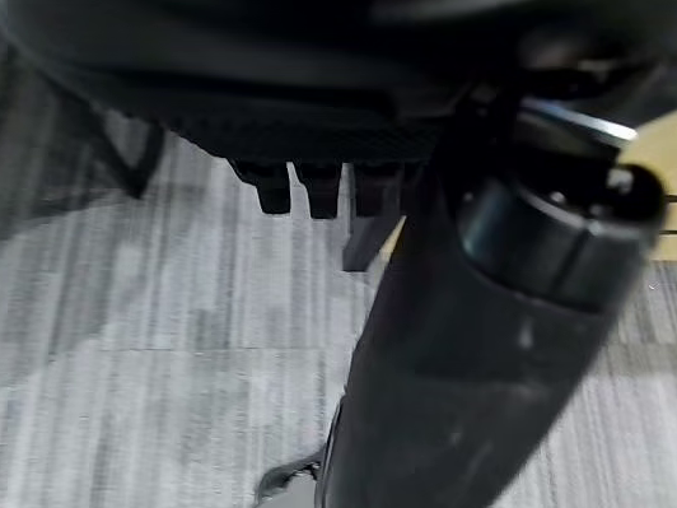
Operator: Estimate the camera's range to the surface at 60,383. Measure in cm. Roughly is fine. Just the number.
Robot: 57
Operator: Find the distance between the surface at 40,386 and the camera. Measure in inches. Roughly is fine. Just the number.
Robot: 22
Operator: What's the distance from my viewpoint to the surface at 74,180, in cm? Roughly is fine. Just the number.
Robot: 67
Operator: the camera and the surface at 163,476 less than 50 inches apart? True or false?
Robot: true
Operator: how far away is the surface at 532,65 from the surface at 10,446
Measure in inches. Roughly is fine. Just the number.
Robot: 29
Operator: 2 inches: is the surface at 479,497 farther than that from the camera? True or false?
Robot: true
